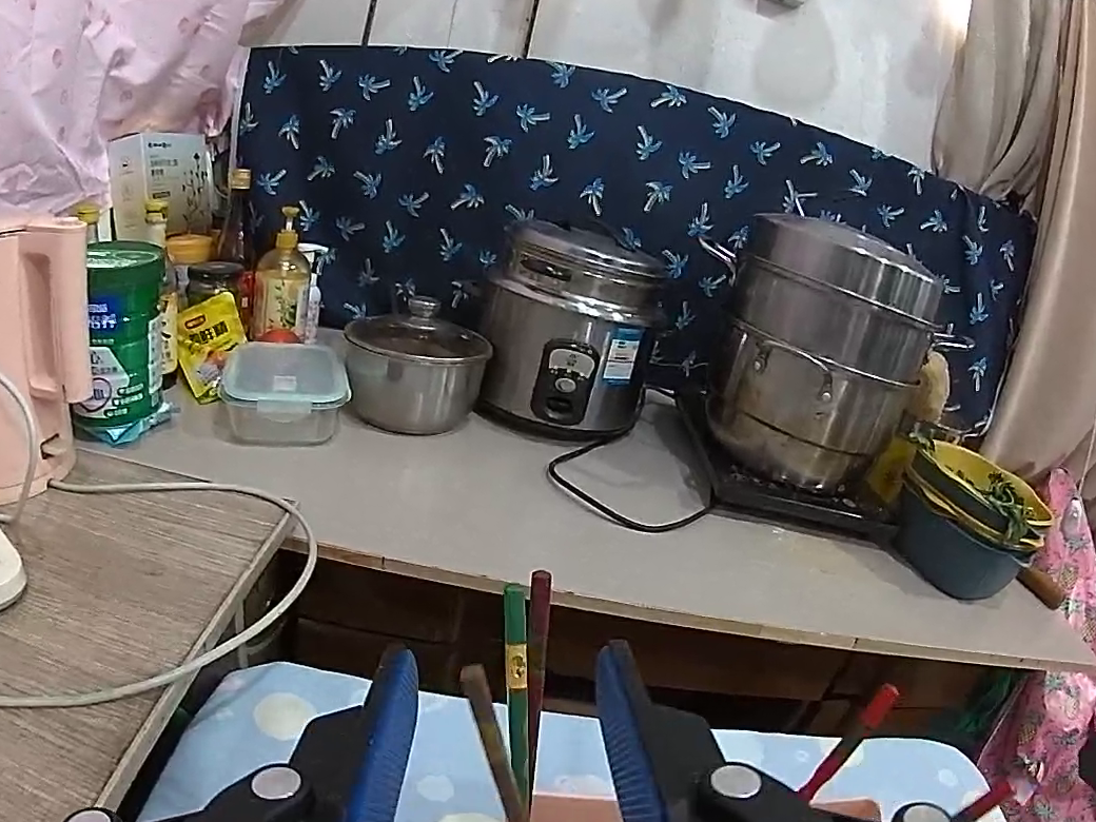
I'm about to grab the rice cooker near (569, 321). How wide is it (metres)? 0.226 metres.
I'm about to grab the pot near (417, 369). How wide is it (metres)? 0.173 metres.
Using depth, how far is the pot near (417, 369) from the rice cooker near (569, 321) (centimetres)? 19.2 centimetres.
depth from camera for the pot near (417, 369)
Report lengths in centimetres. 74.5 centimetres.
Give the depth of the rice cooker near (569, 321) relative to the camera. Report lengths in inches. 30.2 inches.
